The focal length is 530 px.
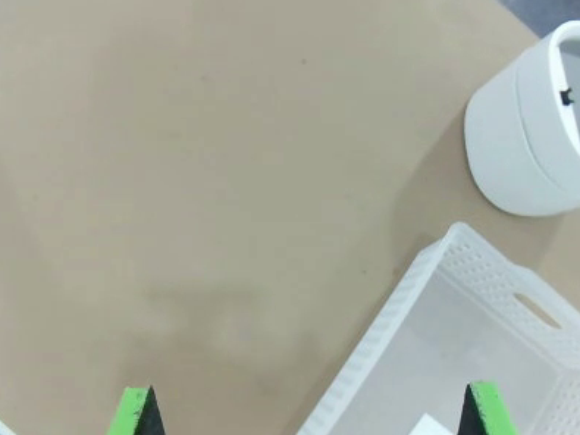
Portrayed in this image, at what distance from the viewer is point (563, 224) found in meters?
0.472

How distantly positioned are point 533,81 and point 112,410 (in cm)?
39.9

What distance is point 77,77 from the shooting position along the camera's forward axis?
0.413 metres

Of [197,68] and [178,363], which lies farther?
[197,68]

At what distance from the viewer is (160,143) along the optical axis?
0.416 m

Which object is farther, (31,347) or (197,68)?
(197,68)

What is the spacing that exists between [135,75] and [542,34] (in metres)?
1.602

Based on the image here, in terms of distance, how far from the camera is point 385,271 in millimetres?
430

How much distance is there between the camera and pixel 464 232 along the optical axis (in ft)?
1.209

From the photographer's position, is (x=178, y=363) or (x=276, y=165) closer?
(x=178, y=363)

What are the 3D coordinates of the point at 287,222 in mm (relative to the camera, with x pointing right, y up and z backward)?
(-2, -4, -423)

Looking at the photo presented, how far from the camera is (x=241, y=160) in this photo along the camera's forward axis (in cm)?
42.5

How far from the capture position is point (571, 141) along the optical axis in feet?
1.082

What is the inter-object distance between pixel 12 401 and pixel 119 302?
4.73 inches

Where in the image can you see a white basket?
[336,432]

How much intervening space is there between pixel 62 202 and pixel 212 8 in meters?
0.209

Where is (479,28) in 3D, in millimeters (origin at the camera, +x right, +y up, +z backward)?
(188, 193, -494)

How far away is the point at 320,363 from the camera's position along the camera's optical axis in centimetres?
40.8
